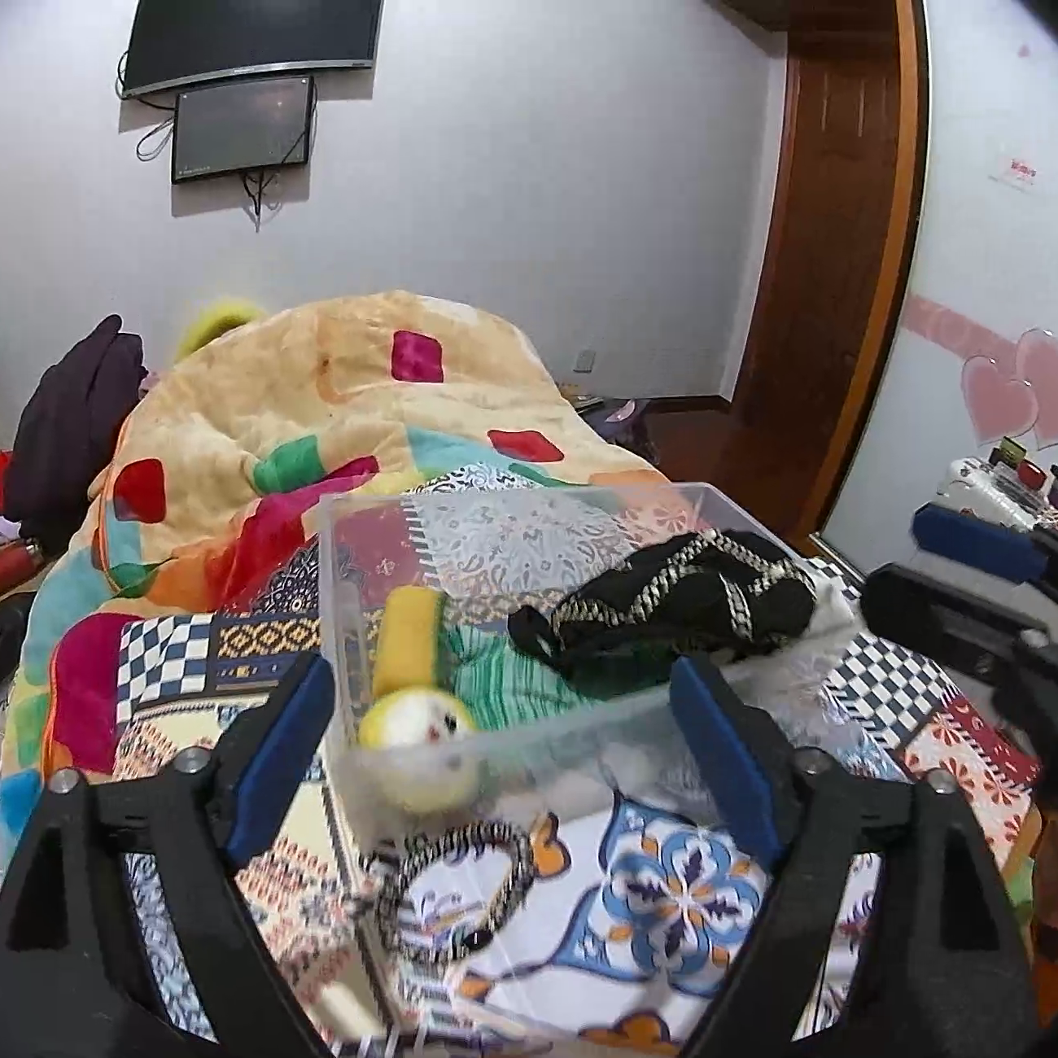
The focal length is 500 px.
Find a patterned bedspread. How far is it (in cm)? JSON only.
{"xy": [675, 896], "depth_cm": 15.4}
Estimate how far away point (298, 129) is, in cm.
93.6
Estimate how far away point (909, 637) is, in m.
0.086
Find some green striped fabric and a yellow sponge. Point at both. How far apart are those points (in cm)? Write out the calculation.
Green striped fabric: pixel (504, 676), depth ≈ 22.0 cm
Yellow sponge: pixel (408, 627), depth ≈ 22.5 cm
Gap across the image ≈ 4.9 cm
Depth gap = 22.5 − 22.0 = 0.5 cm
Straight-line distance = √(gap across the image² + depth gap²) = √(4.9² + 0.5²) = 4.9 cm
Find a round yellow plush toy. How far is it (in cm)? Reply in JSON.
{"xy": [414, 725], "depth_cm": 16.7}
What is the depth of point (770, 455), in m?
1.971
